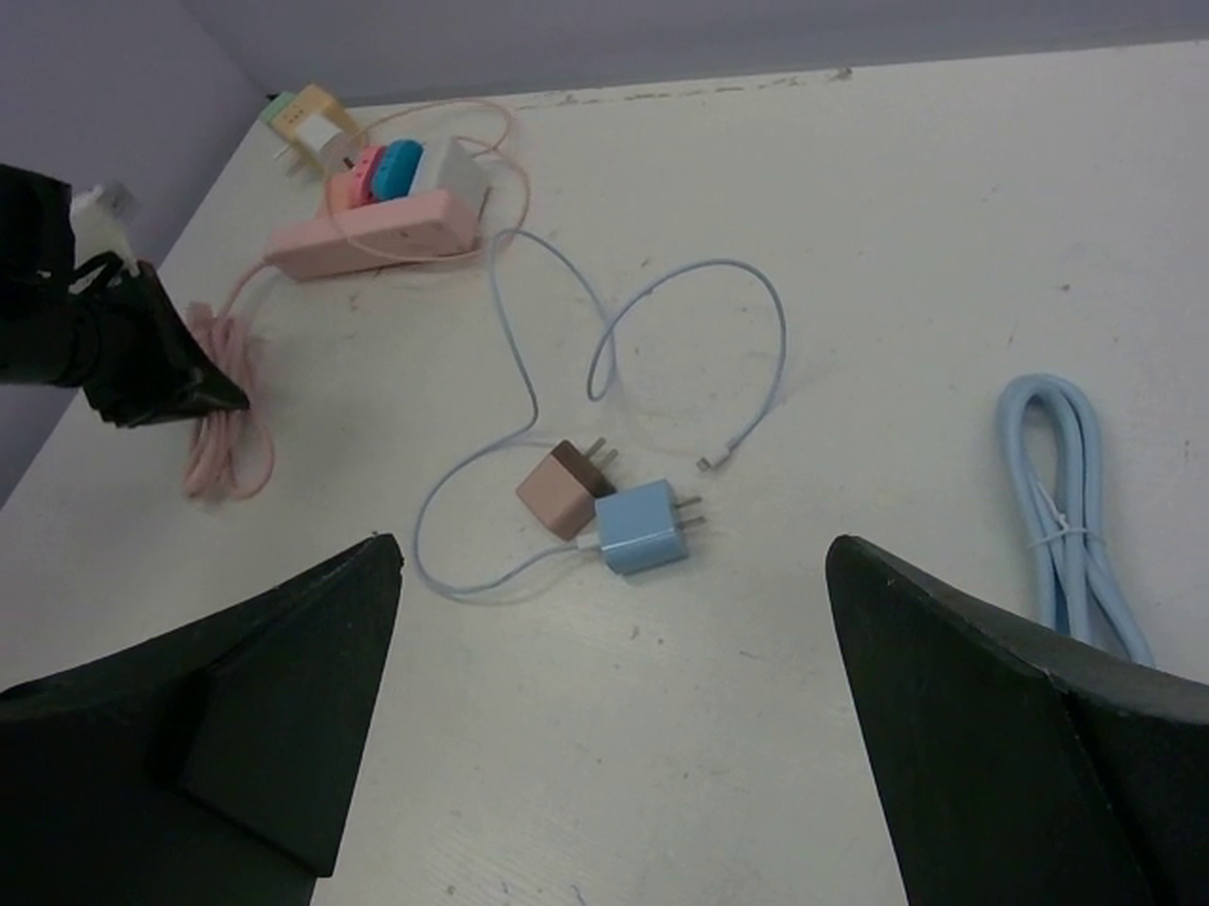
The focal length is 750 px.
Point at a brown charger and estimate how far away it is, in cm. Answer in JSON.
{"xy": [561, 487], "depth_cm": 42.9}
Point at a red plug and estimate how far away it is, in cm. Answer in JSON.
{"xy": [354, 185], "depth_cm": 59.9}
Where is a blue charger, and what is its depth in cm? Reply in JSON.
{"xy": [641, 527], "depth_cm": 39.7}
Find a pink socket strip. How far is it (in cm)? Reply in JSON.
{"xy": [380, 231], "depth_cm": 57.4}
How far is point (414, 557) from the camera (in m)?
0.48
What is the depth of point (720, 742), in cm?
36.1
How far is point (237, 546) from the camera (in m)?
0.54
